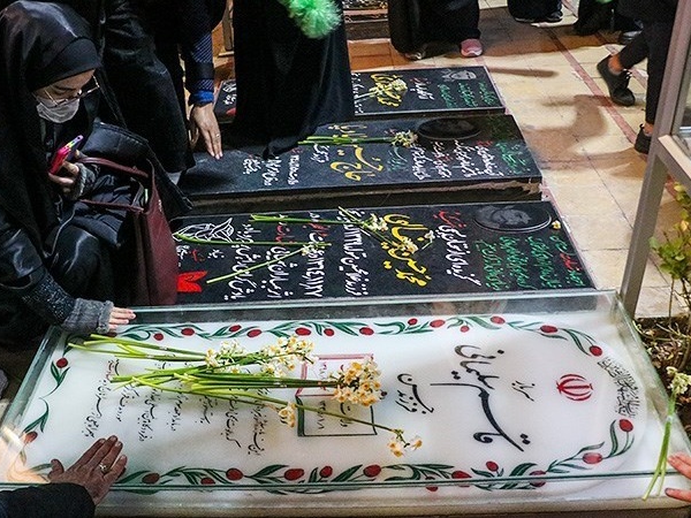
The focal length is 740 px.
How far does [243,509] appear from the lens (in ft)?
5.02

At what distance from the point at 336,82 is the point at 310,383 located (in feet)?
5.45

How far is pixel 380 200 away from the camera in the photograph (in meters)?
2.83

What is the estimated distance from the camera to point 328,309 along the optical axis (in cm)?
198

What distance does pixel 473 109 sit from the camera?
3.45m

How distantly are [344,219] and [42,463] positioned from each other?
138 centimetres

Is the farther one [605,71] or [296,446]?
[605,71]

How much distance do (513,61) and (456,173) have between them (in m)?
1.79

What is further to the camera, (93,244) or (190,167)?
(190,167)

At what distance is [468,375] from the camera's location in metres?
1.76

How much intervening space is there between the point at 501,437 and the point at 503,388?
0.14 m

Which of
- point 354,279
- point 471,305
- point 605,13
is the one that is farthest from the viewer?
point 605,13

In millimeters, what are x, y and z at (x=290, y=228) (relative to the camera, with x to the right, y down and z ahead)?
(-195, -108, 2628)

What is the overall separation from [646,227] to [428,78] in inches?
89.8

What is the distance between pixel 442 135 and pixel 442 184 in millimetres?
444

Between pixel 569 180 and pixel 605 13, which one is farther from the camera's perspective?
pixel 605 13

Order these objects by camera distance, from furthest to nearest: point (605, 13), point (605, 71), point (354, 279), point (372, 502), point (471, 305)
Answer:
point (605, 13), point (605, 71), point (354, 279), point (471, 305), point (372, 502)

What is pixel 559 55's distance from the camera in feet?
14.5

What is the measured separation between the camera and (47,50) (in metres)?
1.59

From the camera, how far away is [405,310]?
1.97 m

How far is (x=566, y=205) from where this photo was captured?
2867mm

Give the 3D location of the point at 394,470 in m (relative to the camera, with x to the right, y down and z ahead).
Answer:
(0.10, 0.44, 1.56)

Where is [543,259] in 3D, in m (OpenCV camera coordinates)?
(0.63, 0.00, 2.40)
